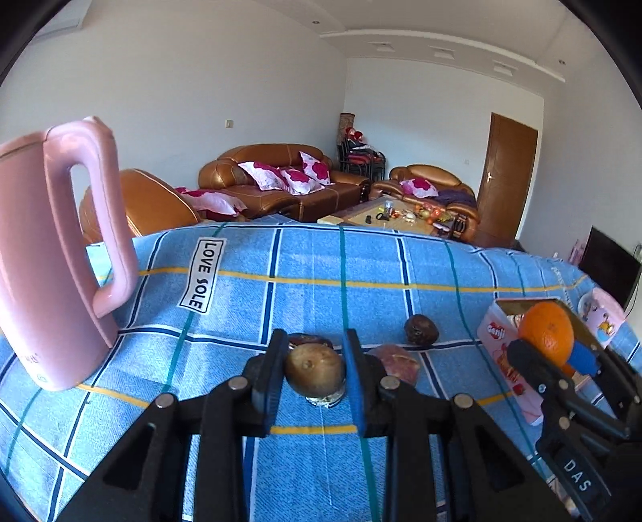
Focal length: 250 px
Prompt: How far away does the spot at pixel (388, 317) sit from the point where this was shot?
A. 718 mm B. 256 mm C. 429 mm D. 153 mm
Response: B. 256 mm

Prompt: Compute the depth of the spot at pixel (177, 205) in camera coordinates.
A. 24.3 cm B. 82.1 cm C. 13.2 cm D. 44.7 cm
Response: B. 82.1 cm

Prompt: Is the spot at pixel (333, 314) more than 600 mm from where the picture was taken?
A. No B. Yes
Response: A. No

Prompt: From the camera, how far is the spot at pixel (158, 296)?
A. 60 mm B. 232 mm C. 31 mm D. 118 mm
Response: B. 232 mm

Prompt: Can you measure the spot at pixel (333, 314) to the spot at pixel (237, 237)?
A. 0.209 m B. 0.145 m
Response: B. 0.145 m

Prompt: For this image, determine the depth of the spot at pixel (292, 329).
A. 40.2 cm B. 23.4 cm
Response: B. 23.4 cm

